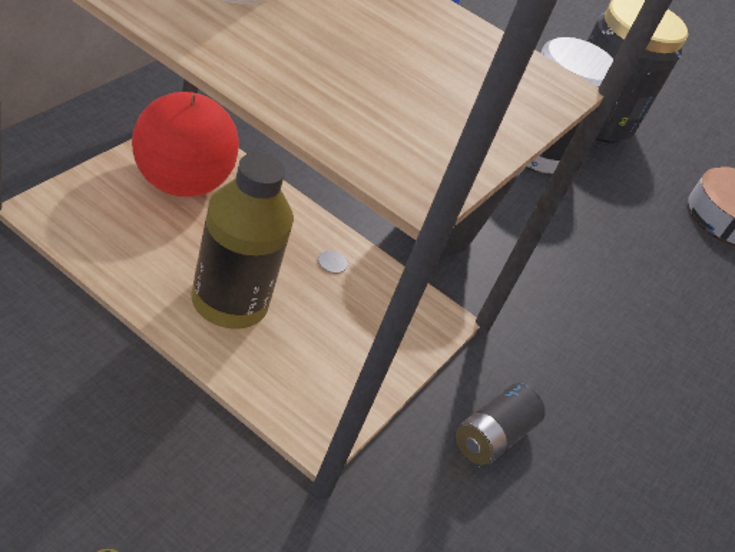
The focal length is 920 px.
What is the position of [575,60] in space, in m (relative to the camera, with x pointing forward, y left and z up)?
(0.837, -0.186, 0.193)

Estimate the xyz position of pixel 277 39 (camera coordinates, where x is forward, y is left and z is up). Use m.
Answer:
(0.519, 0.051, 0.134)

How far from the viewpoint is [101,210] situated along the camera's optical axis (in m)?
0.696

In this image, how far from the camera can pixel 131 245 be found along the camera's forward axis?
678mm

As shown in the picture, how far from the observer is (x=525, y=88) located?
0.553 meters

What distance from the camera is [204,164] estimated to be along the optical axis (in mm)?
686

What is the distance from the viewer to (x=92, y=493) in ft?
1.773

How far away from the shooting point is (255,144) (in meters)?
0.812

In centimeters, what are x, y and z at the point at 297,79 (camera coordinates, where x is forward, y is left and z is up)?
(49.6, 3.8, 10.6)

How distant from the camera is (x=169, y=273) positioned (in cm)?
67.0

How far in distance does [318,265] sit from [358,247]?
44 millimetres

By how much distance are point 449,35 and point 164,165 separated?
0.783ft

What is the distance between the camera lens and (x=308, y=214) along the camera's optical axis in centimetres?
75.6

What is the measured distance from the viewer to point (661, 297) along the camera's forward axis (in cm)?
81.3
